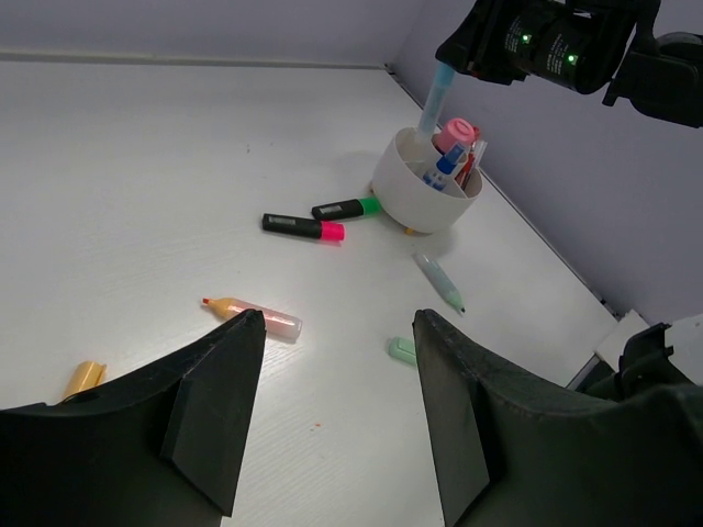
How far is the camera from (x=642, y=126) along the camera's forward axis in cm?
68.6

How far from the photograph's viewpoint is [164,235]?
0.46 metres

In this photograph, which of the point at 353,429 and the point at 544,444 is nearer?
the point at 544,444

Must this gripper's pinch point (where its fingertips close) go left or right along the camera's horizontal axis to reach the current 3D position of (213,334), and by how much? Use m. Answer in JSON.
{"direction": "left", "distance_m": 0.033}

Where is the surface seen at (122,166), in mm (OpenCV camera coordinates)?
(-268, -119, 492)

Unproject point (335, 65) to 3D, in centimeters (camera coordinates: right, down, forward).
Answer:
(-3.9, -42.2, 88.3)

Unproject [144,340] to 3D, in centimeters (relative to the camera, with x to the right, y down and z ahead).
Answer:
(-19.1, 6.5, 38.8)

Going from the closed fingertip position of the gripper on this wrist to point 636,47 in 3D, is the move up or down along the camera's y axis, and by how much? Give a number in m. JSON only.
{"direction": "up", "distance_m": 0.191}

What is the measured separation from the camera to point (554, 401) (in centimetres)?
6.7

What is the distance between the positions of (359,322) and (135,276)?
243 millimetres

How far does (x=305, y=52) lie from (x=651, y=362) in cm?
76.5

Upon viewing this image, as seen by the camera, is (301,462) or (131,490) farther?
(301,462)

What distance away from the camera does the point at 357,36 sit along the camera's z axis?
877mm

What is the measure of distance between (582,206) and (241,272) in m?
0.64

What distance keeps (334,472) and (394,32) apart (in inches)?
35.16

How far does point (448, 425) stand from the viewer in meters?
0.10

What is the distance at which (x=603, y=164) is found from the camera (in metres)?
0.74

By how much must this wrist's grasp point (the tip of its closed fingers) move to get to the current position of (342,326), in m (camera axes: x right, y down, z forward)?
(-0.008, 0.049, 0.342)

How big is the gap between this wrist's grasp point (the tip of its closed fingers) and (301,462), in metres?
0.28

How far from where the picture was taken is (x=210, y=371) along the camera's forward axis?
3.75 inches

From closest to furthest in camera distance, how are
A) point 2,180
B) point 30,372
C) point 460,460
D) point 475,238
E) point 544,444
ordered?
point 544,444, point 460,460, point 30,372, point 2,180, point 475,238

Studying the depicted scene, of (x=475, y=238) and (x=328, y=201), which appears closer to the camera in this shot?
(x=328, y=201)

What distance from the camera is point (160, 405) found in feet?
0.24

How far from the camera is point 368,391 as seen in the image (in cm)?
45.5

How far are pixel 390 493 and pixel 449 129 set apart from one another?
1.438ft

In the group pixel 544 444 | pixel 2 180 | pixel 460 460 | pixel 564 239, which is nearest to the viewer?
pixel 544 444

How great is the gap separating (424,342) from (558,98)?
0.80m
